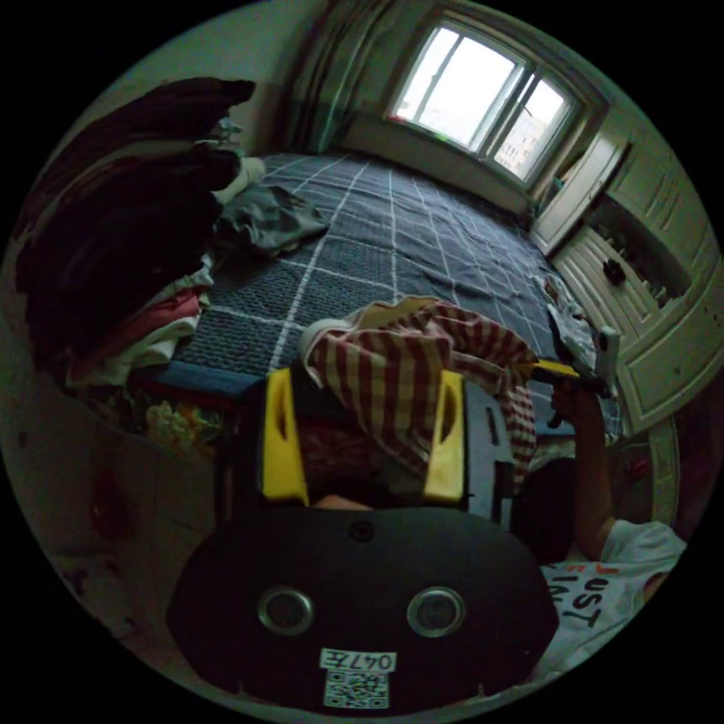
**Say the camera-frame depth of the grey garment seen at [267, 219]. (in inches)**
16.7

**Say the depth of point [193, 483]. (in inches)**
9.8

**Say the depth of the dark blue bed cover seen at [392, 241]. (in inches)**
25.1

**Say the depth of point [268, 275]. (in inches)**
16.2

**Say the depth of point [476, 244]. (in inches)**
38.0

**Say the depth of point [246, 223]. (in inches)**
15.1

